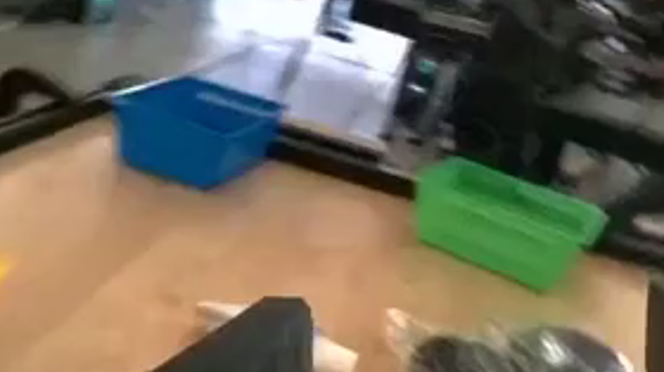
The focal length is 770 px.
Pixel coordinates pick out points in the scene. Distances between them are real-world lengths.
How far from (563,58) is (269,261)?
26.4cm

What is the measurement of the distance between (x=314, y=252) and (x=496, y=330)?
0.497ft

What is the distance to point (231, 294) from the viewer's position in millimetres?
508

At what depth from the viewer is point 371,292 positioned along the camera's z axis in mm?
556

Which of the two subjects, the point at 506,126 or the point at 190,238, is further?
the point at 506,126

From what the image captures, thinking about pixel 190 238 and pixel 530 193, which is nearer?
pixel 190 238

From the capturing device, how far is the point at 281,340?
0.088 m

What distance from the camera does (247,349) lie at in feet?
0.278

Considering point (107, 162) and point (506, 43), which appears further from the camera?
point (107, 162)

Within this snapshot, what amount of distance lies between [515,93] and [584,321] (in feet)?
0.787

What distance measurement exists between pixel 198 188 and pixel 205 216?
0.052 meters

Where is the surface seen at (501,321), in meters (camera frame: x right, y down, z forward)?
(0.126, 0.100, 0.561)

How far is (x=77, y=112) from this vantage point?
74.0 cm

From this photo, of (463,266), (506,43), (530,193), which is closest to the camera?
(506,43)

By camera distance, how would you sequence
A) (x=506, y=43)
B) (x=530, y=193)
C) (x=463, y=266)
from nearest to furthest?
(x=506, y=43)
(x=463, y=266)
(x=530, y=193)

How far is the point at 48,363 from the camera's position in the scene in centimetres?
40.3

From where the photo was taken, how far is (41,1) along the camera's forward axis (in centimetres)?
463.8

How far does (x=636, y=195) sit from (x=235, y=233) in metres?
0.399

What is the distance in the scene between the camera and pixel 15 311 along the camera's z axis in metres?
0.439

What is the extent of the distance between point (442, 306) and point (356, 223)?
14.0 cm

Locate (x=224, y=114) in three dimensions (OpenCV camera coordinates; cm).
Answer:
(-10.5, -7.1, 77.4)

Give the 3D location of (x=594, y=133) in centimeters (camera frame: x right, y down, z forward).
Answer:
(40.1, -7.9, 114.1)

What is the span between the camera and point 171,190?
0.651 metres
